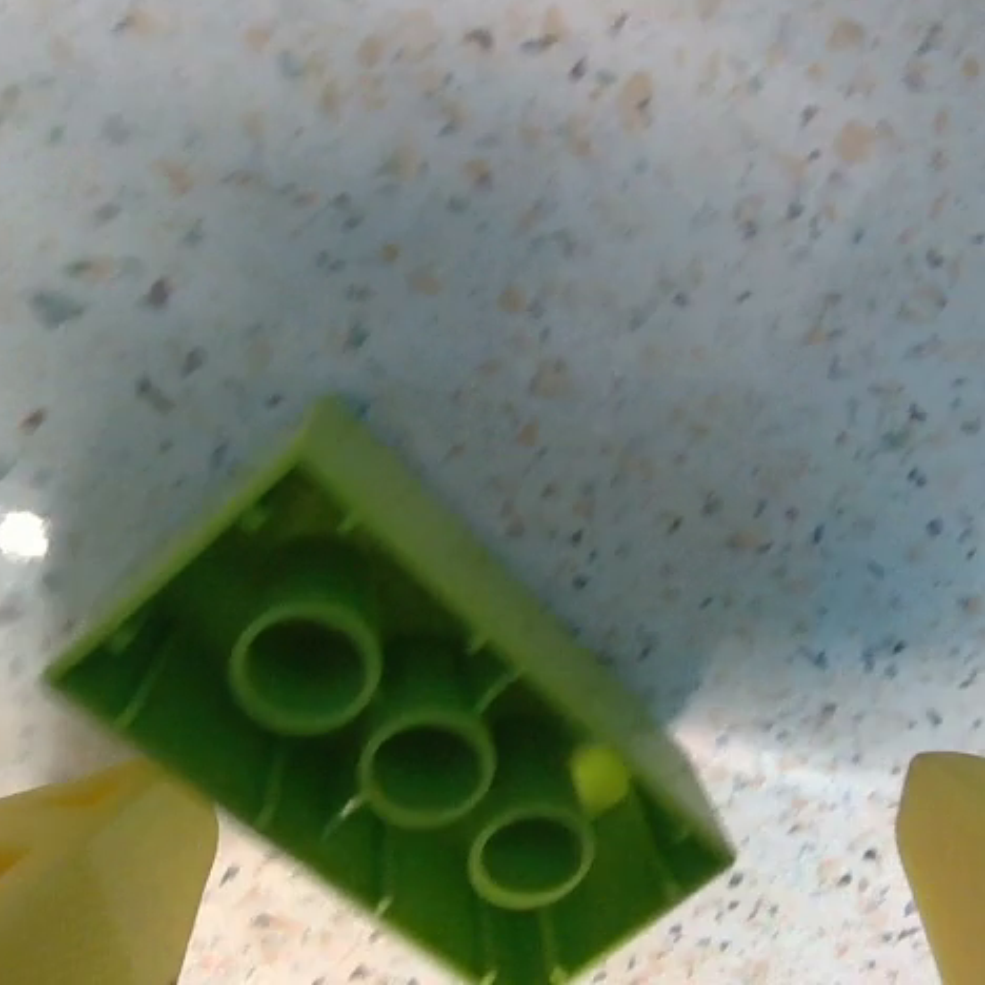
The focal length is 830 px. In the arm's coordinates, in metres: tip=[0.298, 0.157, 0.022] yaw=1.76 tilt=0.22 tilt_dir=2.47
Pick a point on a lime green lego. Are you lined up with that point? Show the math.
Lime green lego: at (331, 659)
Where the gripper would land: (554, 794)
Error right in the image: about -0.023 m
Error up in the image: about 0.021 m
Image right, in the arm's axes = (cos(yaw), sin(yaw)) = (cos(1.76), sin(1.76)) = (-0.188, 0.982)
Image up, in the arm's axes = (-sin(yaw), cos(yaw)) = (-0.982, -0.188)
Move = error right * image right + error up * image up = -0.023 * (-0.188, 0.982) + 0.021 * (-0.982, -0.188) = (-0.016, -0.027) m
Goal = tip + move = (0.298, 0.157) + (-0.016, -0.027) = (0.282, 0.130) m
Distance to move = sqrt((-0.016)^2 + (-0.027)^2) = 0.031 m
Lined up (within 0.02 m)? 0.031 >= 0.02, so no
